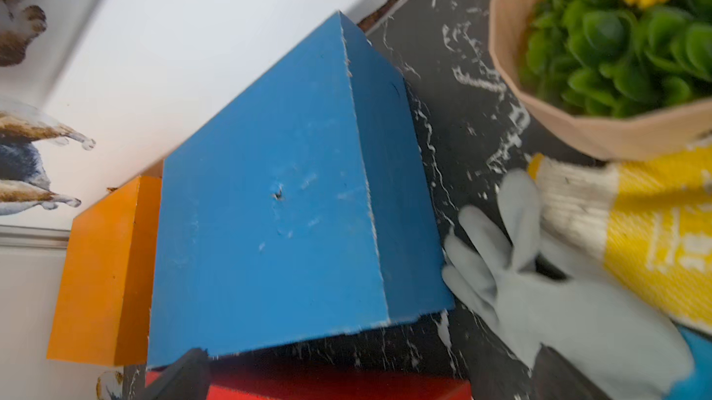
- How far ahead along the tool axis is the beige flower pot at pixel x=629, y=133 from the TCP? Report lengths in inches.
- I'd say 3.3 inches.
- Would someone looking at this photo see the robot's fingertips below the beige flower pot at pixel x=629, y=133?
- Yes.
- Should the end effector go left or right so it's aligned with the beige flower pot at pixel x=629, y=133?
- Right, I think.
